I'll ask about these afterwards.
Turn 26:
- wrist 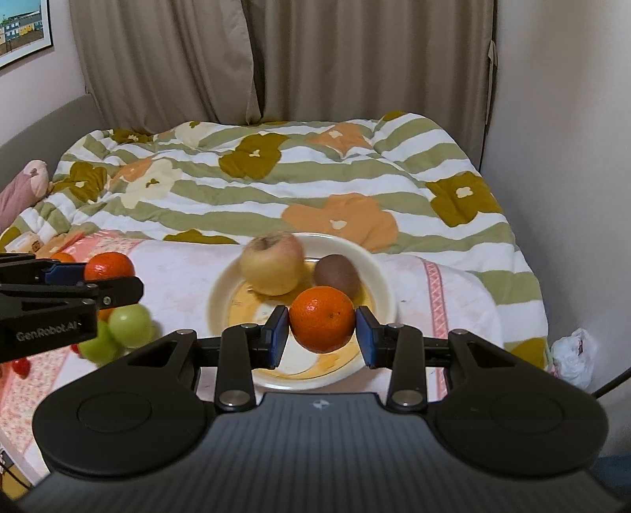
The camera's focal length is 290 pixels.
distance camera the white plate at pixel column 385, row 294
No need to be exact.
12 in or so.
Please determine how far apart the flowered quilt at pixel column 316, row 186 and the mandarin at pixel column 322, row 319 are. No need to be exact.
About 29 in, straight-line.
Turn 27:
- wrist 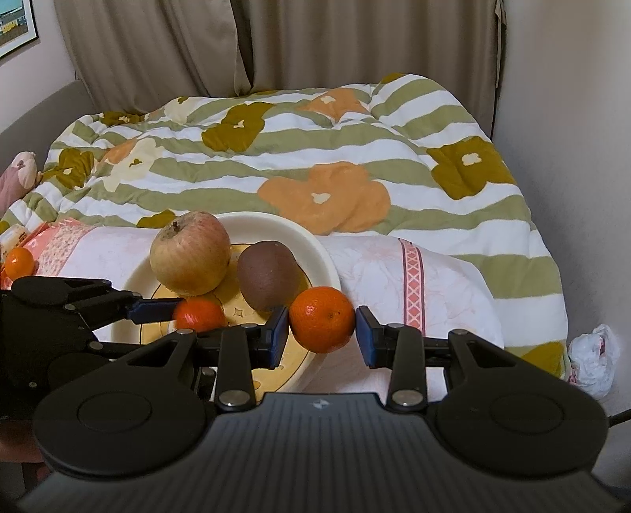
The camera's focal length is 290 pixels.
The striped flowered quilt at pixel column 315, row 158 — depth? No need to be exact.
Maybe 28 in.
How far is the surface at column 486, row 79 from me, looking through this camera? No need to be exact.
The surface at column 486, row 79 sits about 36 in away.
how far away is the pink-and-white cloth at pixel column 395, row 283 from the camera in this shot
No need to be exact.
I'd estimate 10 in.
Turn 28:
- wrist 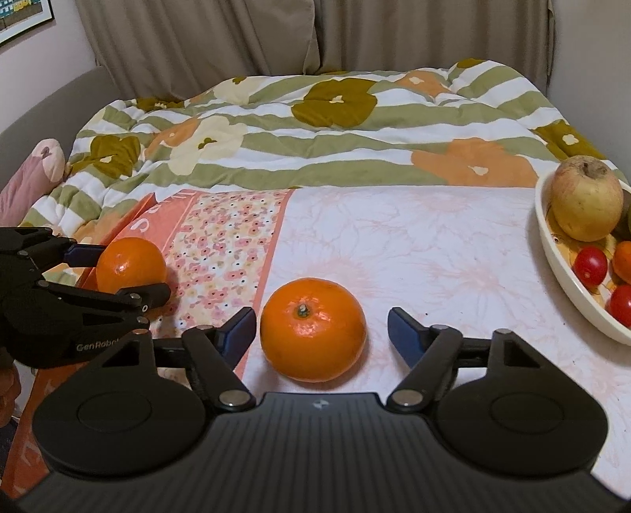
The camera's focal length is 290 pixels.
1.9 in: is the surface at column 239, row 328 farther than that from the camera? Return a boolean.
True
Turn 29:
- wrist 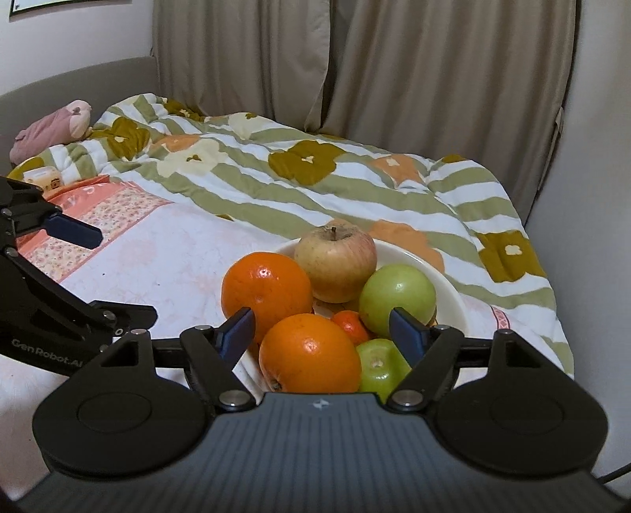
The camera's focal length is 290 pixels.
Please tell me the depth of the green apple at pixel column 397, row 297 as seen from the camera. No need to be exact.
Close to 8 in.
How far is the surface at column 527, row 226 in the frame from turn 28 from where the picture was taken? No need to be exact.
The depth is 8 in.
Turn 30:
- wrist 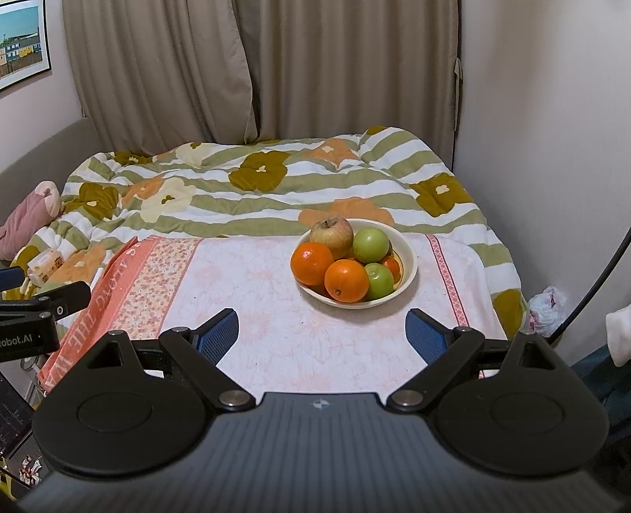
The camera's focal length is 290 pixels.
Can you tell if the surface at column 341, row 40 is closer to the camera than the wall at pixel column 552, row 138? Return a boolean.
False
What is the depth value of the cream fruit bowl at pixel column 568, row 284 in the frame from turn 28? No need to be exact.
It's roughly 6 in from the lens.
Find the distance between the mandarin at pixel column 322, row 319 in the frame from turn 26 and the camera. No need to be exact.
Close to 5 in.
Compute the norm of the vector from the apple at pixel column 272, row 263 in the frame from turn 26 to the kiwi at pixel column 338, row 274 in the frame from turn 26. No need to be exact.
3 in
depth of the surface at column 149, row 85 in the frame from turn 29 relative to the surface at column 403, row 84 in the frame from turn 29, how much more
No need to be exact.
About 8 in further away.
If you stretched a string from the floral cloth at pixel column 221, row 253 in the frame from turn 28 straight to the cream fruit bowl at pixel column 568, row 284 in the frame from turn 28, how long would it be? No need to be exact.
About 11 in apart.
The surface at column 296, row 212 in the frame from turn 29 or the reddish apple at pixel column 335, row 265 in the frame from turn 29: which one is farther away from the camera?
The farther one is the surface at column 296, row 212 in the frame from turn 29.
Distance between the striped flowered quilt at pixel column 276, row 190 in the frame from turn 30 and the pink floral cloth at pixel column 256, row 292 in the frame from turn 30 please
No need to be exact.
26 in or so.
